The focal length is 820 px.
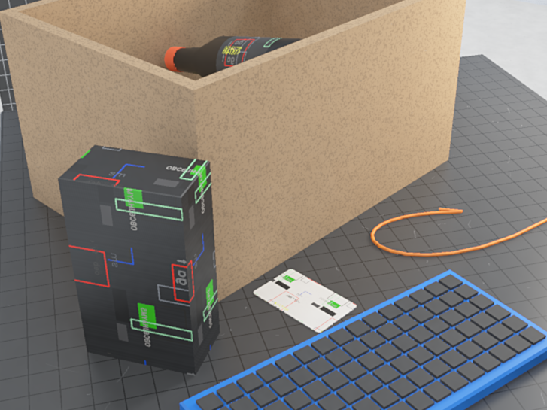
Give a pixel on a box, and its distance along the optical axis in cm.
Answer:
(143, 256), 63.5 cm

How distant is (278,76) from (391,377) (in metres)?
0.274

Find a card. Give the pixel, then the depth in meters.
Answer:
(305, 300), 0.771 meters

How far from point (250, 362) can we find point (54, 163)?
329 millimetres

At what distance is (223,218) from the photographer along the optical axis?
733mm

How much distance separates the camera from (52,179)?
2.921ft

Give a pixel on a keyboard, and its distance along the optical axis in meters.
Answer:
[385,365], 0.671 meters

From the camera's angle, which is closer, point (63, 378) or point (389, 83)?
point (63, 378)

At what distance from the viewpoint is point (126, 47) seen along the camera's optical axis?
0.947m

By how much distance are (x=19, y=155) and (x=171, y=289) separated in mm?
476

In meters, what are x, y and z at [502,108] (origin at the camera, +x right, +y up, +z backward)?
(0.318, 0.133, -1.135)

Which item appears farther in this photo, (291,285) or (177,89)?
(291,285)

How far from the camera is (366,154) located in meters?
0.869

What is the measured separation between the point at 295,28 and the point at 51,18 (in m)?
0.349

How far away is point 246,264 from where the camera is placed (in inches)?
30.83

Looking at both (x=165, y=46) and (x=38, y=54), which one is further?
(x=165, y=46)

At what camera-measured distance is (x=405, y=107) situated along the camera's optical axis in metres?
0.893

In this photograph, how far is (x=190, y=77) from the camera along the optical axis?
103.8 centimetres

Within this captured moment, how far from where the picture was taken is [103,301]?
0.674 meters

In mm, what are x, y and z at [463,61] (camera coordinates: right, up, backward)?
(298, 226, -1288)
